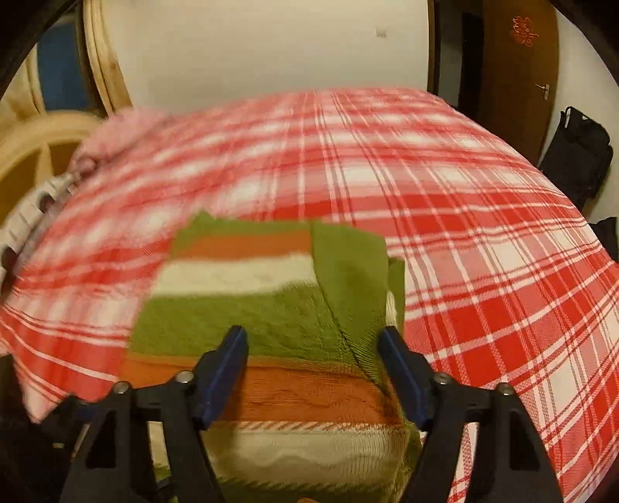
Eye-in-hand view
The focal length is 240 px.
Tell me which of the sweater @ column 240, row 317 and the point at column 312, row 95 sits nearer to the lens.
a: the sweater @ column 240, row 317 b: the point at column 312, row 95
a
Please tell me the depth of the point at column 116, row 326 as seen from the camera.
a: 10 centimetres b: 20 centimetres
b
Please tell me the depth of the point at column 228, row 309 as seen from the camera.
a: 15 centimetres b: 25 centimetres c: 5 centimetres d: 9 centimetres
a
Find the distance between the point at column 170, row 266 and the camera.
a: 10 centimetres b: 3 centimetres c: 5 centimetres d: 18 centimetres
d
Which one is deeper in the image, the point at column 115, row 219 or the point at column 136, row 347?
a: the point at column 136, row 347 b: the point at column 115, row 219
b
Report the point-to-point distance between the point at column 228, row 309 and the point at column 116, row 326.
a: 13 centimetres b: 19 centimetres
b
Work out how far the point at column 504, row 209 is from the point at column 170, row 266.
a: 66 centimetres b: 43 centimetres
b
